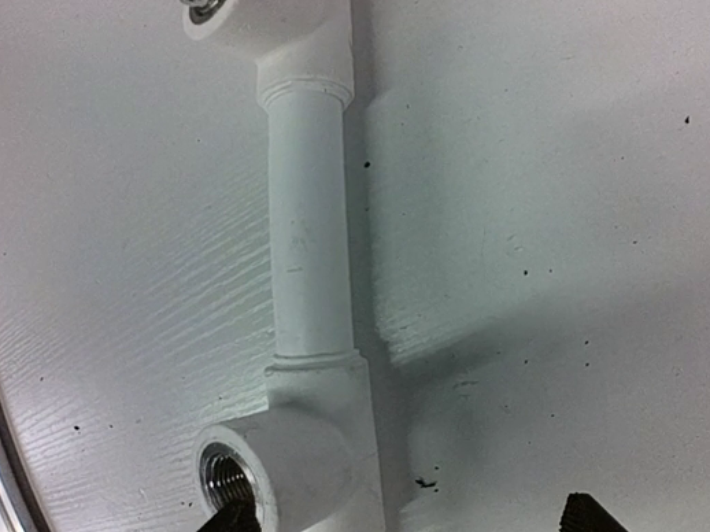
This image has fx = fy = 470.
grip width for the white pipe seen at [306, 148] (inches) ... 1
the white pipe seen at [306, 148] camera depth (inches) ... 6
